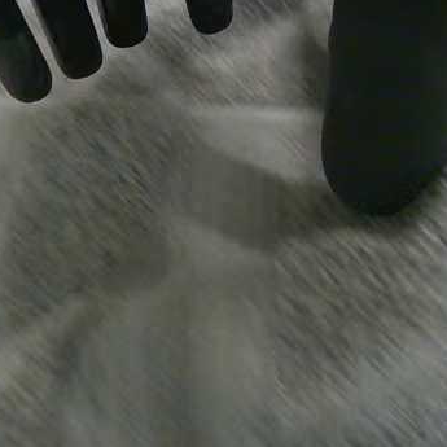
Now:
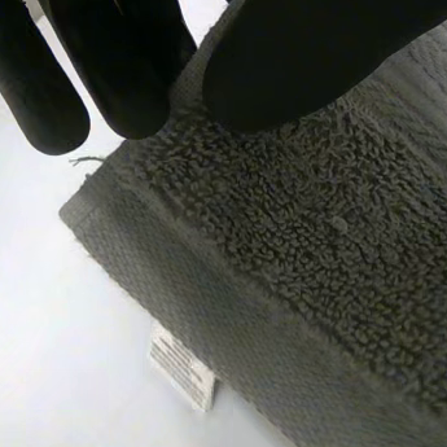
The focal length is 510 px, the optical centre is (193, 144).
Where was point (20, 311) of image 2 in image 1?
out of view
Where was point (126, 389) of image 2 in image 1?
out of view
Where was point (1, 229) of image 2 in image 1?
out of view
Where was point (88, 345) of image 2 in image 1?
out of view
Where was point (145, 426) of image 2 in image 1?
out of view
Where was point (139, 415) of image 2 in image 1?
out of view
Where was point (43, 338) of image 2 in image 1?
out of view
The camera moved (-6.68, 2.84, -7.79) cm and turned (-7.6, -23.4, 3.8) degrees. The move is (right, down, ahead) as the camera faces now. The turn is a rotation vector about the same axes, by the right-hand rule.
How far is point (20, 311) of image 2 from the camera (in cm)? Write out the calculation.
Match in image 1: out of view, so can't triangulate
Estimated depth ≈ 34.6 cm
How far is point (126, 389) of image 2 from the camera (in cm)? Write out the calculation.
Match in image 1: out of view, so can't triangulate
Estimated depth ≈ 25.4 cm
